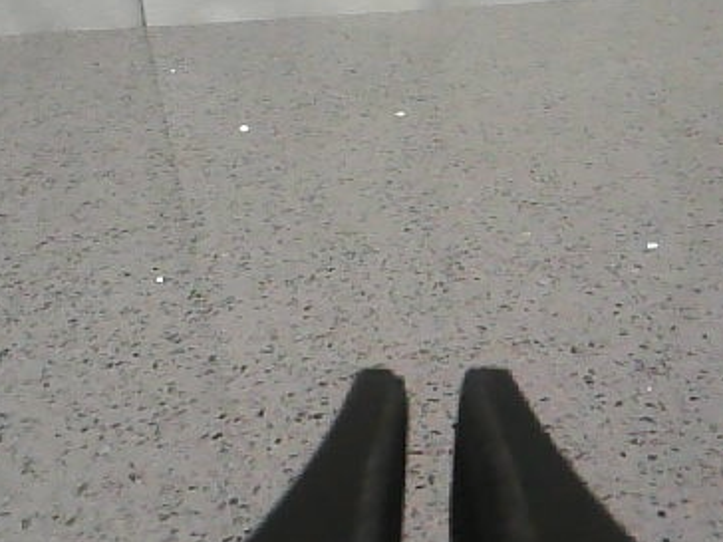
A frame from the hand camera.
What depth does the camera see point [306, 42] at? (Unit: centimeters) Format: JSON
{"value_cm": 55.8}
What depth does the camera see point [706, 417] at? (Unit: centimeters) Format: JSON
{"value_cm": 24.7}
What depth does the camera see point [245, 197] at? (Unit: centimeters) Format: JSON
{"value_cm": 38.9}
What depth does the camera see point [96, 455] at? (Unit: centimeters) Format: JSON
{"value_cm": 26.1}
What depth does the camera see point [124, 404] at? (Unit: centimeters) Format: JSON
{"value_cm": 28.0}
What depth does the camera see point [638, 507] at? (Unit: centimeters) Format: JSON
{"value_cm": 22.4}
